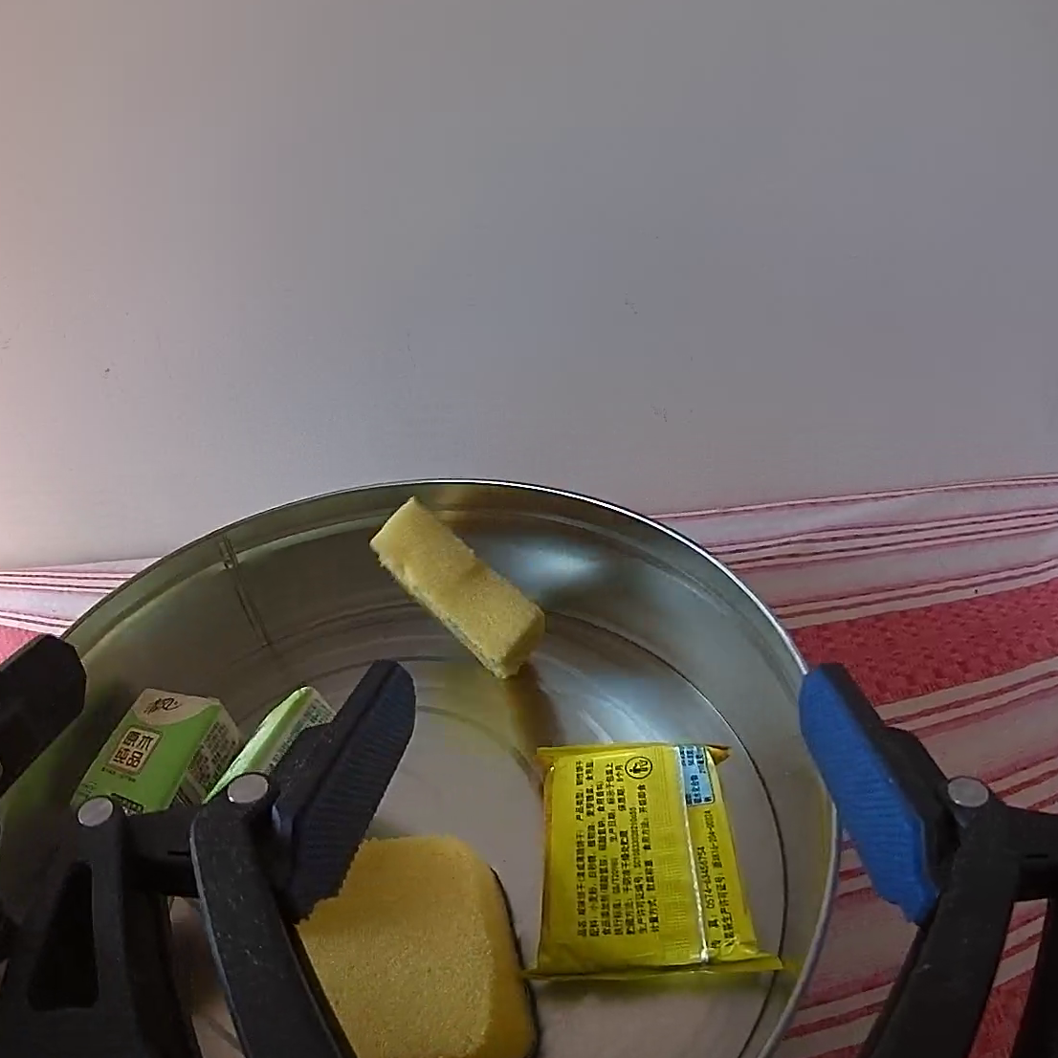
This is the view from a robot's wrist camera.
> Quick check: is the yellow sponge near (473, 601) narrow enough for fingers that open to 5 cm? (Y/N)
Y
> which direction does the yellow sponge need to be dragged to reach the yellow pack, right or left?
right
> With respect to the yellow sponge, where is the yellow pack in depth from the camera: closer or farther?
closer
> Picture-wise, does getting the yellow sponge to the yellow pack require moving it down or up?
down
